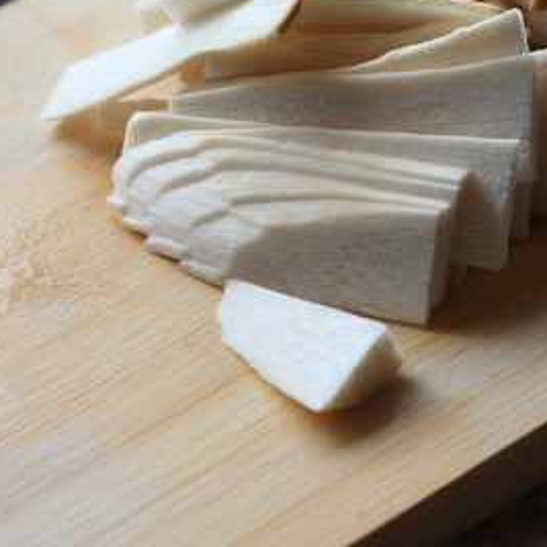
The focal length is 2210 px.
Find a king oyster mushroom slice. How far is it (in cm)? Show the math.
Location: (410, 146)
Endpoints: (140, 113), (509, 199)
Apparent size = √((509 - 140)² + (199 - 113)²) = 379 px
Actual size ≈ 7.8 cm
Depth = focal length × actual size / apparent size = 2210 × 7.8 / 379 = 45.5 cm
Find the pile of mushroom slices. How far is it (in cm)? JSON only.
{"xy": [375, 93], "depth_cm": 46.2}
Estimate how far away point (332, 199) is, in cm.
45.3
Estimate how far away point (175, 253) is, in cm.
46.7
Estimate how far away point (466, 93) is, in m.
0.457
